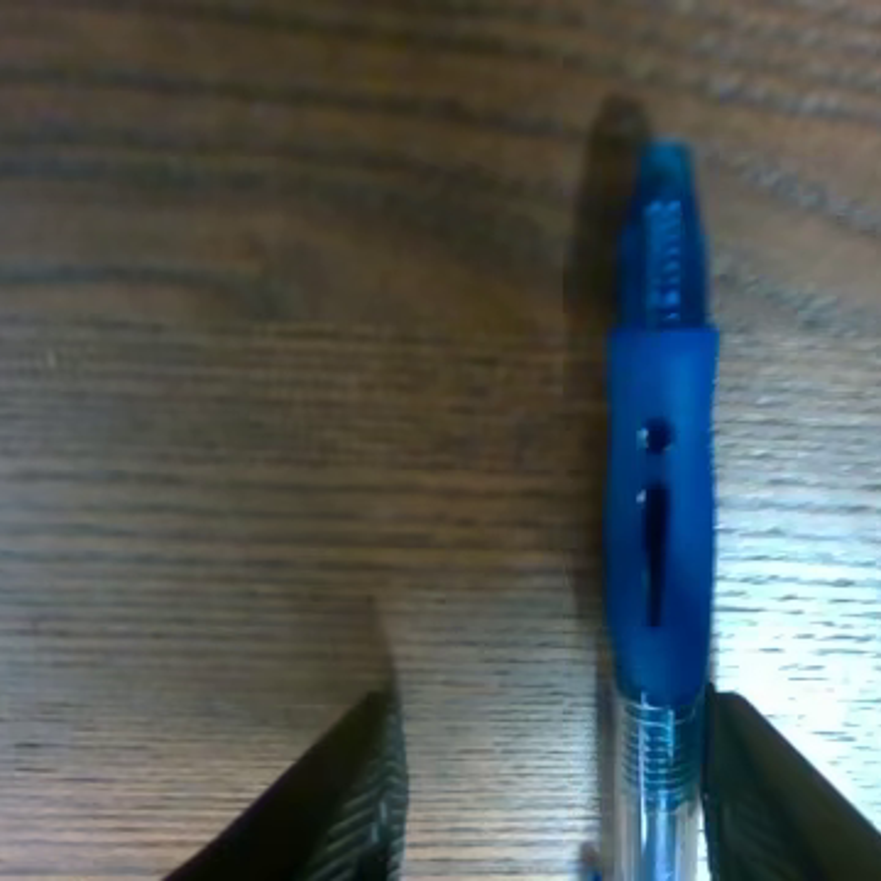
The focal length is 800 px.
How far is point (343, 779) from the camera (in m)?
0.070
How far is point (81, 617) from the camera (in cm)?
9.1
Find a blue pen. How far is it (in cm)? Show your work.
Pixel: (664, 338)
Endpoints: (605, 511), (713, 512)
Size in the image = sqrt((713 - 605)^2 + (512 - 511)^2) = 108 px
True size: about 1.1 cm
Distance = focal length * true size / size in the image = 800 * 1.1 / 108 = 8.1 cm
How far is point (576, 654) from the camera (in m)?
0.097
